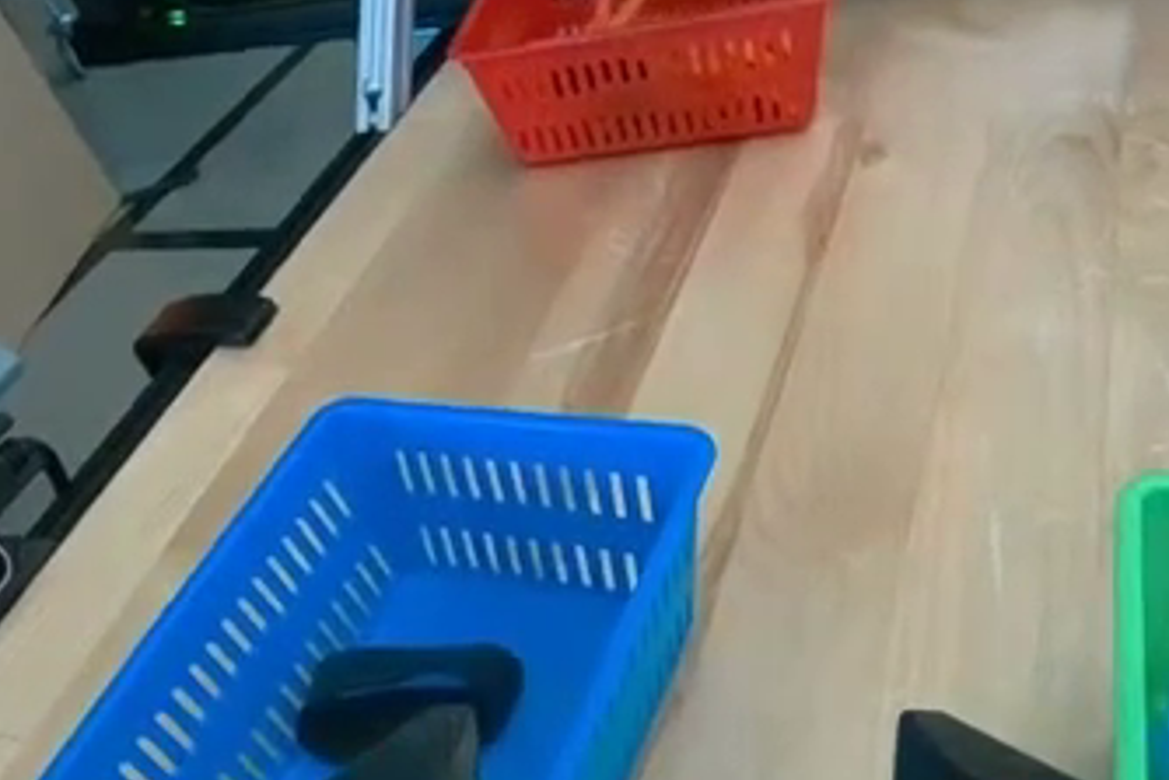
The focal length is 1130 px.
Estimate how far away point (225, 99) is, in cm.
280.5
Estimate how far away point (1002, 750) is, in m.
0.095
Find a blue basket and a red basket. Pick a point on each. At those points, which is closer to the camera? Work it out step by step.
Blue basket: at (446, 522), depth: about 31.4 cm
Red basket: at (701, 75), depth: about 43.5 cm
Depths: 31.4 < 43.5
Closer: blue basket
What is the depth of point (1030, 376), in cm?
33.2
